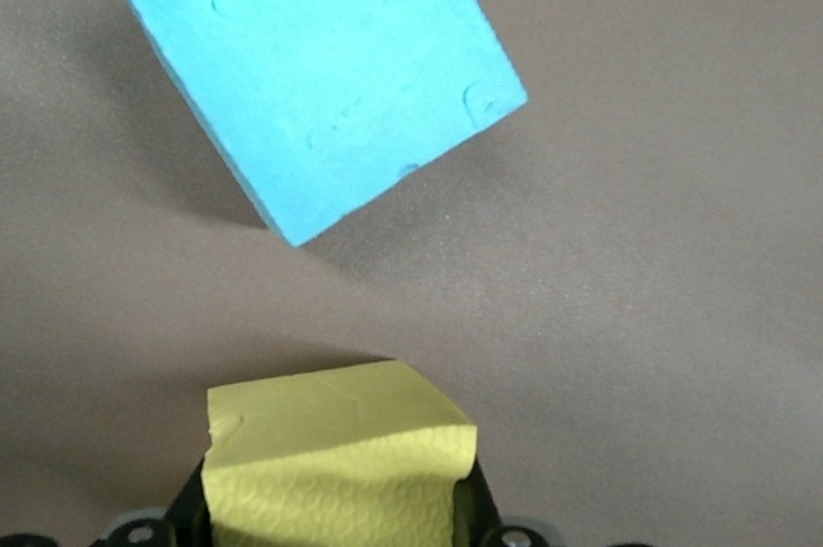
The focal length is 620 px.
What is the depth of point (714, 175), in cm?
21.6
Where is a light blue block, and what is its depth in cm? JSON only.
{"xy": [321, 31], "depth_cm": 12.1}
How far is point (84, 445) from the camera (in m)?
0.174
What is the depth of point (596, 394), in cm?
21.4
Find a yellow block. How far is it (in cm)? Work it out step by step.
Pixel: (332, 471)
Edge pixels: (208, 502), (452, 502)
Size in pixels = 452 - 208 = 244 px
Physical size ≈ 5.2 cm
Depth = focal length × physical size / size in pixels = 620 × 5.2 / 244 = 13.2 cm
